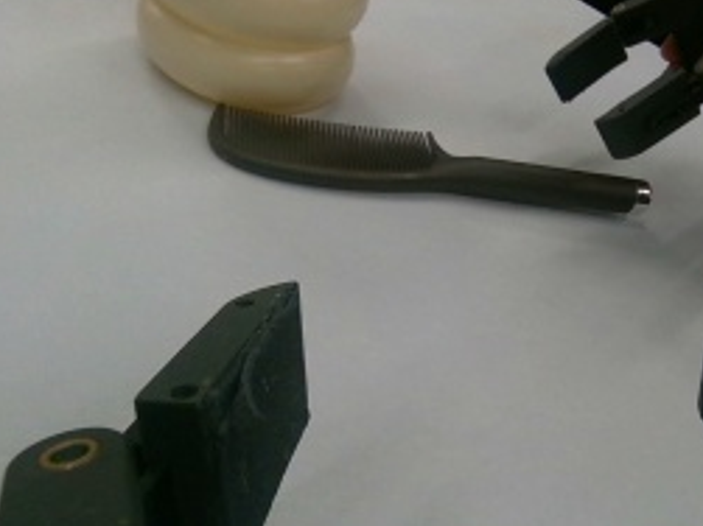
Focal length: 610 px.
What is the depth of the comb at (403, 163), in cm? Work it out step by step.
Real size: about 21.5 cm
Edges: (209, 138), (648, 196)
Apparent size = sqrt((648 - 209)^2 + (196 - 138)^2) = 443 px
Depth = focal length * real size / apparent size = 610 * 21.5 / 443 = 29.6 cm
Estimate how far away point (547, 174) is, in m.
0.303
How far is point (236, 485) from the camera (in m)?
0.075
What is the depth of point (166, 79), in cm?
28.8
